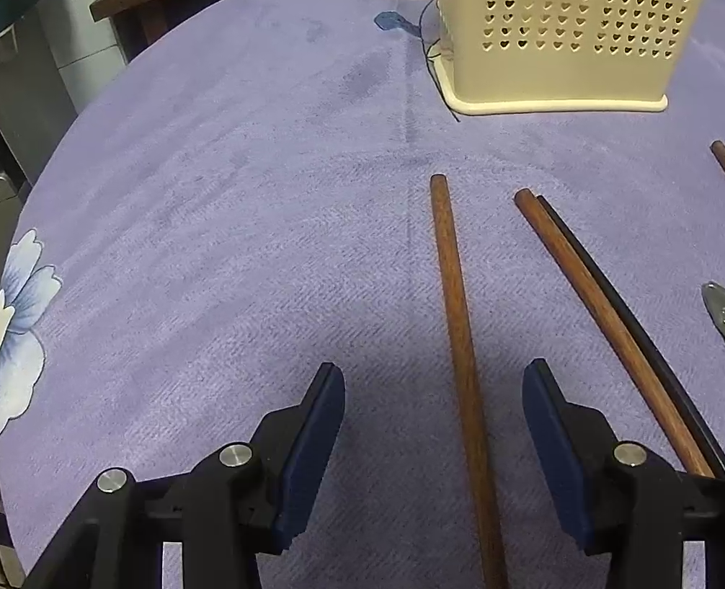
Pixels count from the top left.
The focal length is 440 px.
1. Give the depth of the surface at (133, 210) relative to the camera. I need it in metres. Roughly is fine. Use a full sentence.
The surface at (133, 210) appears at a camera distance of 0.19 m.
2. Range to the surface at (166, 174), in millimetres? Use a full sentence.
The distance from the camera to the surface at (166, 174) is 202 mm.
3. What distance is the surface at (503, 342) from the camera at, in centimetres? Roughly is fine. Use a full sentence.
The estimated depth of the surface at (503, 342) from the camera is 14 cm.
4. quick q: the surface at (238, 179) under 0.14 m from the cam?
No
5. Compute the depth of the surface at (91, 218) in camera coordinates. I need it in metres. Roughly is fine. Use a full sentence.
Along the camera's viewing axis, the surface at (91, 218) is 0.19 m out.
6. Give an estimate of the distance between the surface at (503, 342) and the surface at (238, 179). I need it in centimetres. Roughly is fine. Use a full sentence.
The real-world distance between the surface at (503, 342) and the surface at (238, 179) is approximately 13 cm.
